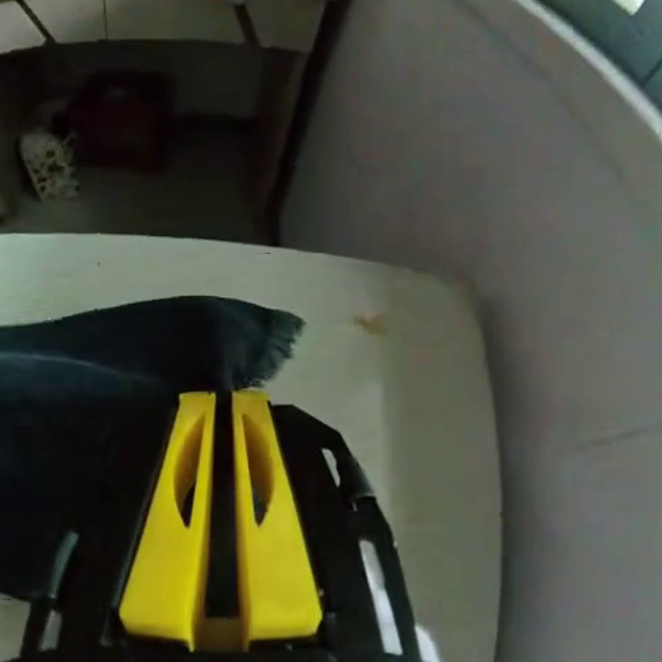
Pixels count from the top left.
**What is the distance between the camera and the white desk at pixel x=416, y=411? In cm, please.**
25.6 centimeters

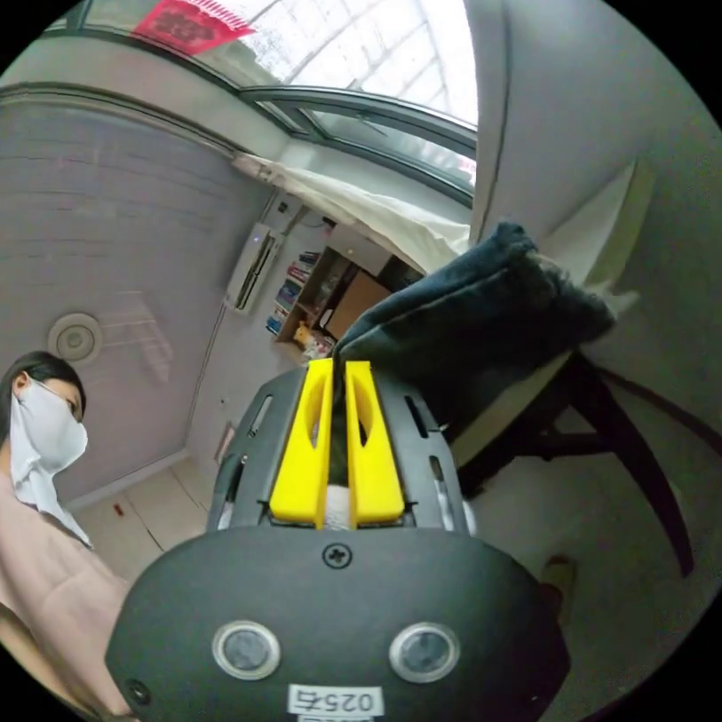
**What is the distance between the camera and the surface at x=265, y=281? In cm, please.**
228.8 centimeters

